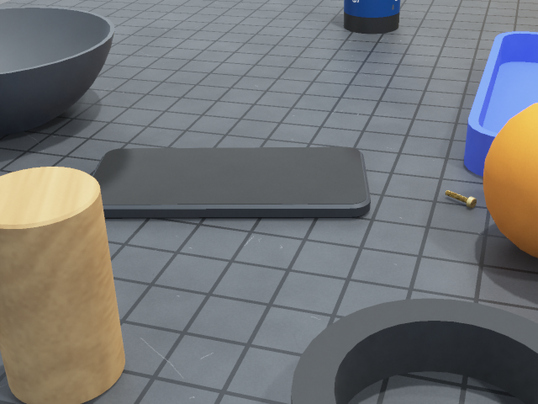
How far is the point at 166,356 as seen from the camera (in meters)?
0.301

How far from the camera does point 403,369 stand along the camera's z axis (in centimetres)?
28.7

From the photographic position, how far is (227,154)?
0.448 m

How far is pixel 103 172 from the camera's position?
432 mm

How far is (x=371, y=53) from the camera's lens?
64.0cm

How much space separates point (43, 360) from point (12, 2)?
0.663 metres

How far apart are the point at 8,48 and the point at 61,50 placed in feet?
0.141

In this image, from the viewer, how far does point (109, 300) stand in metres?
0.274

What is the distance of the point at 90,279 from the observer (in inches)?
10.25

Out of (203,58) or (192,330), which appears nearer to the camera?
(192,330)

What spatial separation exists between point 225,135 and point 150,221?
0.117 meters

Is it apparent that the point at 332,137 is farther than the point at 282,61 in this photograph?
No

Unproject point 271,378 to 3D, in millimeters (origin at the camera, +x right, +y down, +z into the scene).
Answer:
(1, 67, 288)

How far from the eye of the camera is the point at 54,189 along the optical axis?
26.1cm

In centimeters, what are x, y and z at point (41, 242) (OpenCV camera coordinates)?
(-7.3, 1.3, 24.3)

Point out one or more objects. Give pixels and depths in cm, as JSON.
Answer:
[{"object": "bolt", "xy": [462, 199], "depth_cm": 40.2}, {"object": "phone", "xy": [233, 183], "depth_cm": 41.5}]

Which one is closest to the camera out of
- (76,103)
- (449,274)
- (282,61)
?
(449,274)

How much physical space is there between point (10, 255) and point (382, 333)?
13.2cm
